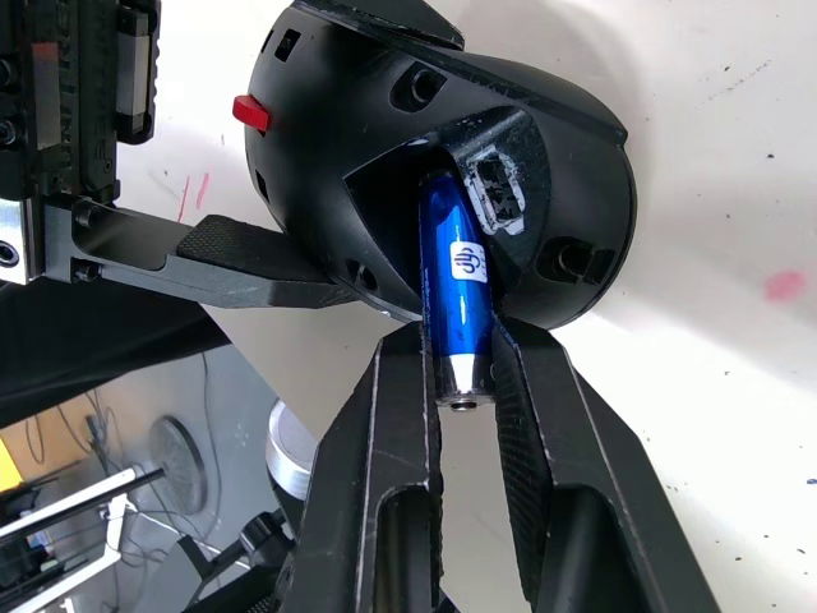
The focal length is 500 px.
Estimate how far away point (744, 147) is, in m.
0.086
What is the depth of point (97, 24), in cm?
10.5
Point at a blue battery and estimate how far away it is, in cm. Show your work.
Position in the image: (457, 316)
Edges: (423, 292), (490, 288)
Size in the image = sqrt((490 - 423)**2 + (292 - 288)**2) = 67 px
Physical size ~ 1.3 cm
Distance from the camera = focal length * physical size / size in the image = 500 * 1.3 / 67 = 9.7 cm
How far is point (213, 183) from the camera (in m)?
0.183
